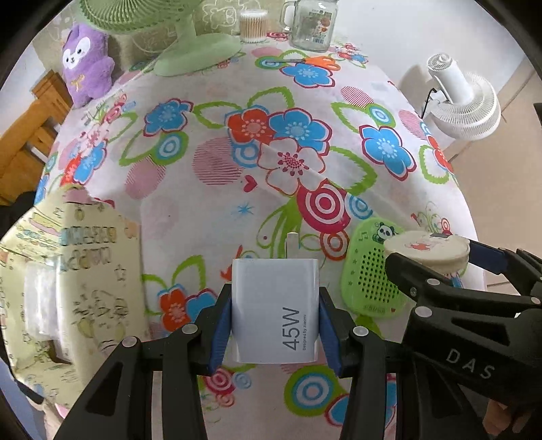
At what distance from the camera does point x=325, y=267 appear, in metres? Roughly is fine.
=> 0.17 metres
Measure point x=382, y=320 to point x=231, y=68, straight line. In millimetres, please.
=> 394 millimetres
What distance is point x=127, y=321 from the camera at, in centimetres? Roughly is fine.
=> 12 centimetres
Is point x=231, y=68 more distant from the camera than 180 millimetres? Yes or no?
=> Yes
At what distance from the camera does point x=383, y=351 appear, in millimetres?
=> 58 millimetres
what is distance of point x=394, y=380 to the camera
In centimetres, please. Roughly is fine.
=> 14 centimetres
